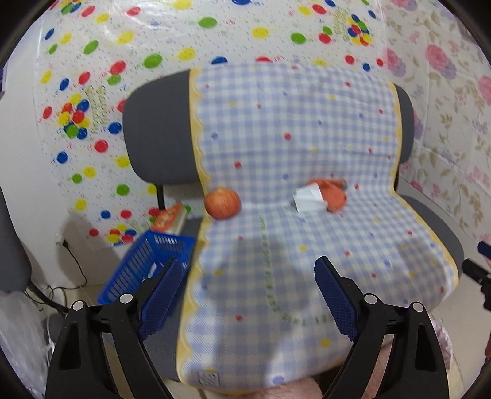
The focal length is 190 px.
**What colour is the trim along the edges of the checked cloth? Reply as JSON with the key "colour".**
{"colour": "yellow"}

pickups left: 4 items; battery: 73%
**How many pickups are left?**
There are 4 items left to pick up.

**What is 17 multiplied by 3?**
17 multiplied by 3 is 51.

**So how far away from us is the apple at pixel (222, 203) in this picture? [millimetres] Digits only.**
413

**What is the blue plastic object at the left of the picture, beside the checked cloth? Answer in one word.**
Basket

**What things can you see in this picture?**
I can see a checked cloth with a coloured trim, a round reddish-orange item, a small white item beside an orange-brown one, a blue basket, a spotted wall covering and dark gripper jaws.

